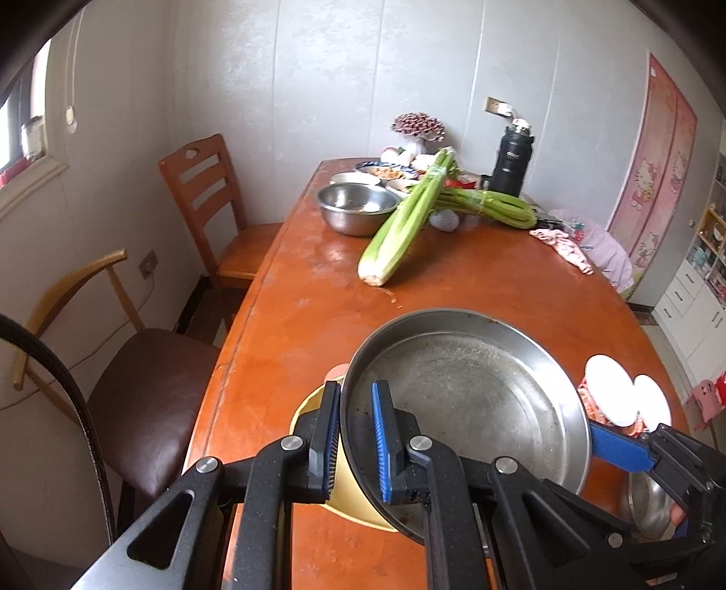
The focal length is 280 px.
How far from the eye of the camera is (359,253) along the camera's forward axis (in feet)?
1.56

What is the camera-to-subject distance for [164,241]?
962 mm

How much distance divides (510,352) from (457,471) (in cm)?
11.4

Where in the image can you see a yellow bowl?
(311, 405)

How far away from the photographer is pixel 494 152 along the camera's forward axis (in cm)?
97.8

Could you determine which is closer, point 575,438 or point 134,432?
point 575,438

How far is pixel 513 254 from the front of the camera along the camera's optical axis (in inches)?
21.10

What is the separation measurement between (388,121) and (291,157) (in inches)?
16.82

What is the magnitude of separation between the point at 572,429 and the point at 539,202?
1.46 metres

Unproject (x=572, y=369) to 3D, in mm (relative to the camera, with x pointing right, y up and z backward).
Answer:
(315, -77, -321)

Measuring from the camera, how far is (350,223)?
1.562 feet

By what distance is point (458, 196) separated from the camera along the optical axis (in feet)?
1.78

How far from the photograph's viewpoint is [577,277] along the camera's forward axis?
514mm

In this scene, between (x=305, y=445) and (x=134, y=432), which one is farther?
(x=134, y=432)

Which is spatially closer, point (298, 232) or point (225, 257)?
point (298, 232)

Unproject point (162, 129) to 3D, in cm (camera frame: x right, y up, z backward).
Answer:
(-82.7, 78.7, -73.7)

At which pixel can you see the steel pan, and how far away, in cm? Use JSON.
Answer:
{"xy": [472, 399], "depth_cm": 14.1}

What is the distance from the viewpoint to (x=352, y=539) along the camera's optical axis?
0.18 m

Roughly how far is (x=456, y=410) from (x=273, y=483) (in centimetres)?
10.6
